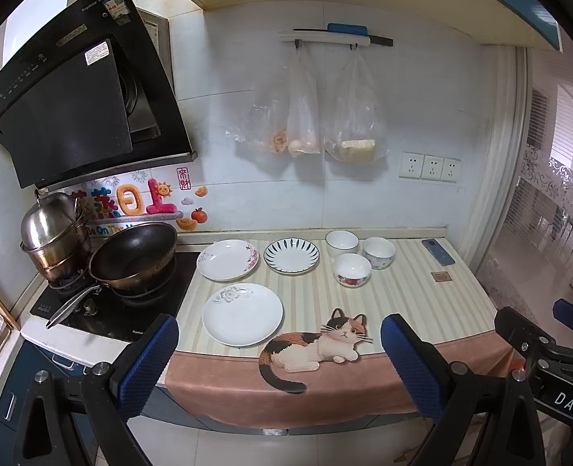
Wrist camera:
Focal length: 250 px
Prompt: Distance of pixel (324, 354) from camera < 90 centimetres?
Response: Yes.

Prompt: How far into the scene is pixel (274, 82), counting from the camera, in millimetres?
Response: About 572 millimetres.

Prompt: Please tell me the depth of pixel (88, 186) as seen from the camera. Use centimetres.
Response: About 76.1 centimetres.

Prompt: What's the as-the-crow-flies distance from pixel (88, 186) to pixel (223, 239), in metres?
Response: About 0.630 metres.

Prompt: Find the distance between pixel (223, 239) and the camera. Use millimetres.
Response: About 902 millimetres.

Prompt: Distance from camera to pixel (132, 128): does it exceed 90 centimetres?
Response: No.

